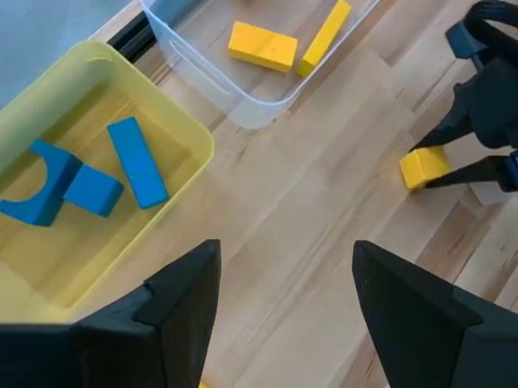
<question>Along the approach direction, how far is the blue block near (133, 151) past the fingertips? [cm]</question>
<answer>18.4 centimetres</answer>
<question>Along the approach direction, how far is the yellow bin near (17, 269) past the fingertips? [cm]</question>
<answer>14.2 centimetres</answer>
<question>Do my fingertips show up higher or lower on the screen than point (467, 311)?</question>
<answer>higher</answer>
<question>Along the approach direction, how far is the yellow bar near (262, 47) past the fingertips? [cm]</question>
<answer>24.7 centimetres</answer>
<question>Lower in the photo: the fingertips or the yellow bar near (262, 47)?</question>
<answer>the fingertips</answer>
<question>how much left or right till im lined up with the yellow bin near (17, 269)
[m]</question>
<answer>0.205 metres left</answer>
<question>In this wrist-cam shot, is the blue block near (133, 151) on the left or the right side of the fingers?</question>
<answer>left</answer>
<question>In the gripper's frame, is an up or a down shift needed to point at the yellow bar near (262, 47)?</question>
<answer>up</answer>
